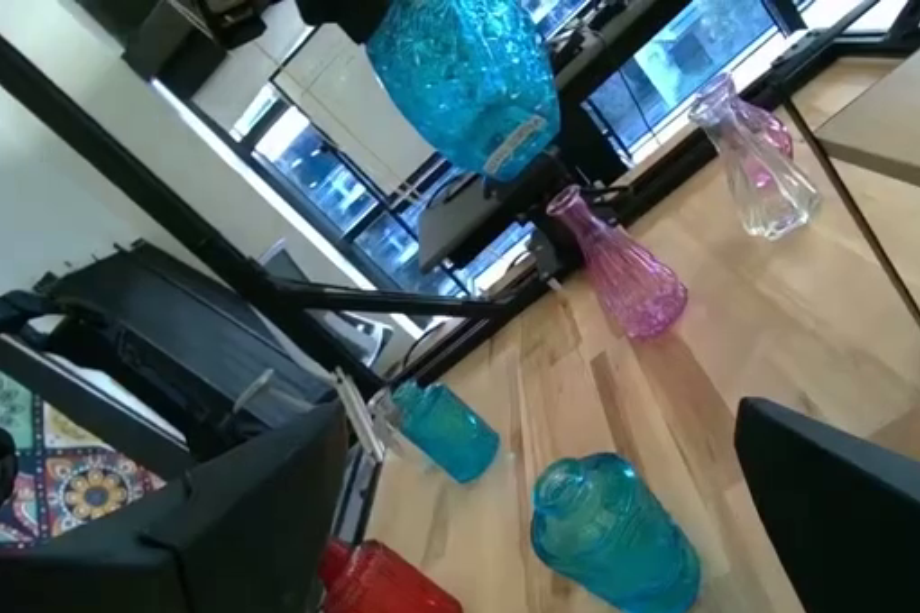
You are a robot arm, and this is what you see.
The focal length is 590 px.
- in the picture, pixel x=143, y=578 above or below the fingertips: below
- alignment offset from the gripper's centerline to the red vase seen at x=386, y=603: left: 8 centimeters, down: 26 centimeters
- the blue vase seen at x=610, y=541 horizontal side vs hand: right
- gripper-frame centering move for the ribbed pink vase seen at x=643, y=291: right: 12 centimeters, down: 10 centimeters
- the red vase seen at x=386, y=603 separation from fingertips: 35 centimeters
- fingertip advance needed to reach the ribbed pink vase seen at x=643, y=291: 40 centimeters
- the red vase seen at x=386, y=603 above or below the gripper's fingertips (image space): below
